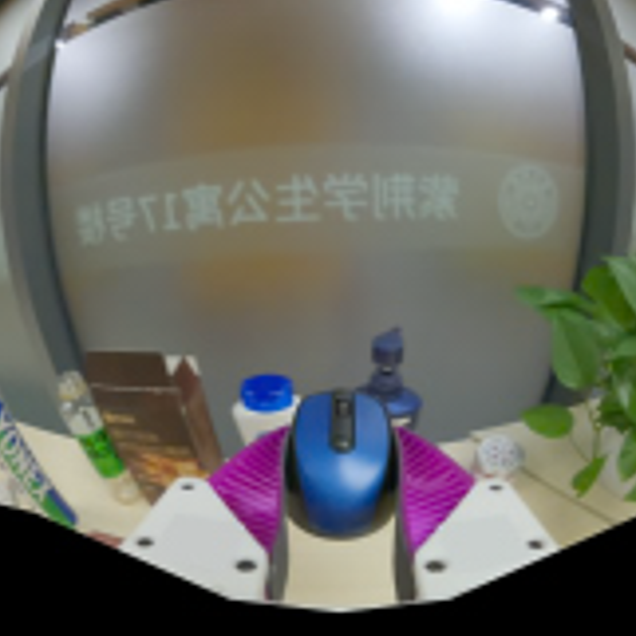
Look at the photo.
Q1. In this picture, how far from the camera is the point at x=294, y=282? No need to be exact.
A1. about 50 centimeters

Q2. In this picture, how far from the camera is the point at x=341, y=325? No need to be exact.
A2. about 53 centimeters

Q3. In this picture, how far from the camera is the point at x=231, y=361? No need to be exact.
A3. about 56 centimeters

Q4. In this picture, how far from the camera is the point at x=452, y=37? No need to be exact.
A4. about 34 centimeters

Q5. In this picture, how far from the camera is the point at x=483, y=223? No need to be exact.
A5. about 46 centimeters

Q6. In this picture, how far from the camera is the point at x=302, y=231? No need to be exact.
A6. about 47 centimeters

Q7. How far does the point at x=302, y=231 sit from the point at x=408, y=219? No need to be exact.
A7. about 15 centimeters

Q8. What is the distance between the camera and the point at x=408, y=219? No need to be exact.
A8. about 46 centimeters

